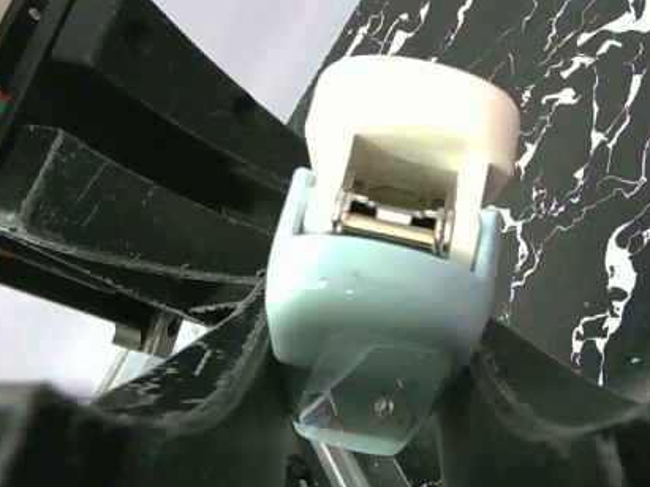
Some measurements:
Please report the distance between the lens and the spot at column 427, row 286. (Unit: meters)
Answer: I'd say 0.08 m.
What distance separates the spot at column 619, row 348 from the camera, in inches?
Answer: Depth: 11 in.
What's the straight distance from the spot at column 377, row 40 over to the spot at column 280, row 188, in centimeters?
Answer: About 34 cm, straight-line.
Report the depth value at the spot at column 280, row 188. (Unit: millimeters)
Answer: Somewhere near 163 mm.
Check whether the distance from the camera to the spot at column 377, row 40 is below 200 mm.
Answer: nope
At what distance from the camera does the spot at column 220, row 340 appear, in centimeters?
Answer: The camera is 10 cm from the spot at column 220, row 340.
